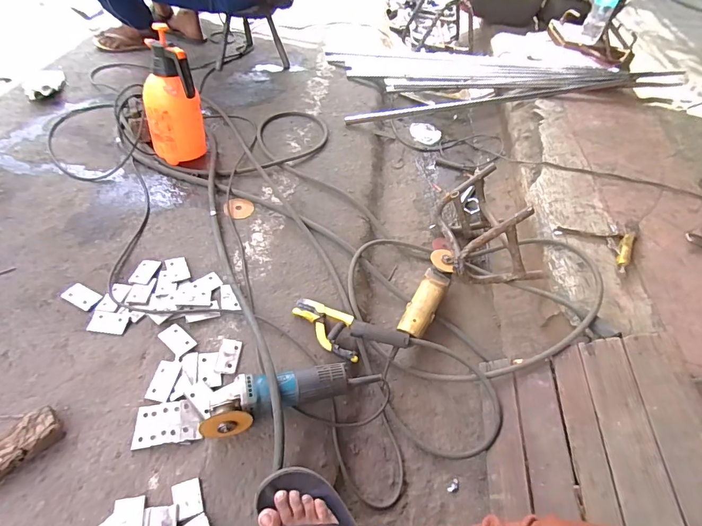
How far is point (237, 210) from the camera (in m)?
1.026
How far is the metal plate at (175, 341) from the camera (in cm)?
77.3
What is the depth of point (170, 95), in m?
0.969
